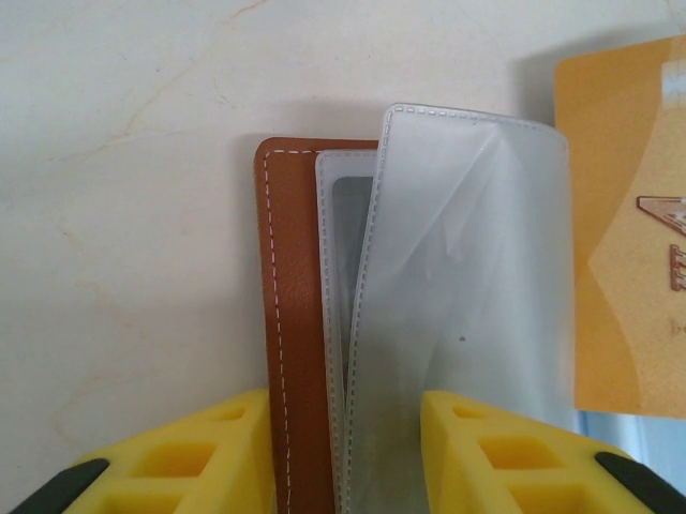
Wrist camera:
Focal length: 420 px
What's the distance from my viewpoint to the surface at (146, 429)? Measure in centimetres. Just the number.
=> 9.0
What's the distance from my viewpoint to the surface at (527, 210)? Measure in centimetres. Just the number.
=> 9.9
What's the distance from my viewpoint to the surface at (241, 363)? Measure in centimetres. Just the number.
=> 9.5
What's the distance from my viewpoint to the surface at (307, 448)? Measure in centimetres. Just the number.
=> 8.9
What's the distance from my viewpoint to the surface at (399, 121)? Measure in centimetres. Just the number.
=> 9.6
What's the distance from my viewpoint to the surface at (351, 87)? Measure in centimetres. Just the number.
=> 10.7
